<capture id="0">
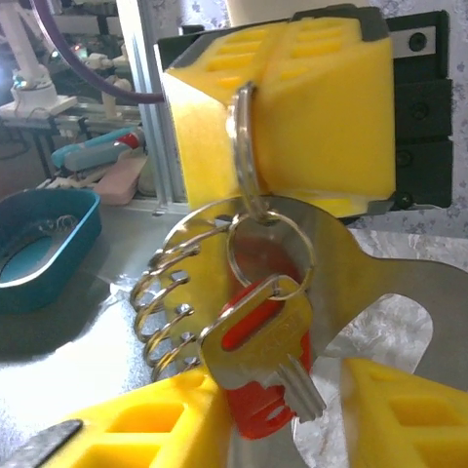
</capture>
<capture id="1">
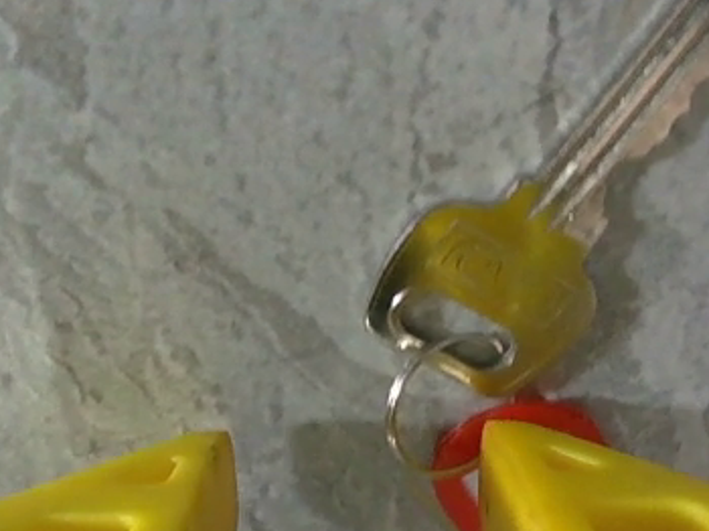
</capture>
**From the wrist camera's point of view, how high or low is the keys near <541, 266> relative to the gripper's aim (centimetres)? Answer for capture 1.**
2.4cm up

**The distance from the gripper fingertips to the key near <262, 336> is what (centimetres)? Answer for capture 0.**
2.4cm

